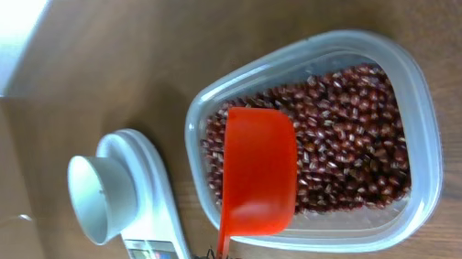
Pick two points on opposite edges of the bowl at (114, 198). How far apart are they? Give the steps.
Real span: about 10.2 cm
Opposite edges: (90, 156), (116, 235)
Span in the image = sqrt((116 - 90)^2 + (235 - 156)^2) = 83 px
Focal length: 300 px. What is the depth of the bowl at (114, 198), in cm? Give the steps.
Distance from the camera = focal length * real span / span in the image = 300 * 10.2 / 83 = 36.9 cm
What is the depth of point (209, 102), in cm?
21.9
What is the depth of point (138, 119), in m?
0.424
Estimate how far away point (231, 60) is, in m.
0.287
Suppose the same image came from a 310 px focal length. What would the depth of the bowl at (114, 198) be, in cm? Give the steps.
Distance from the camera = focal length * real span / span in the image = 310 * 10.2 / 83 = 38.1 cm
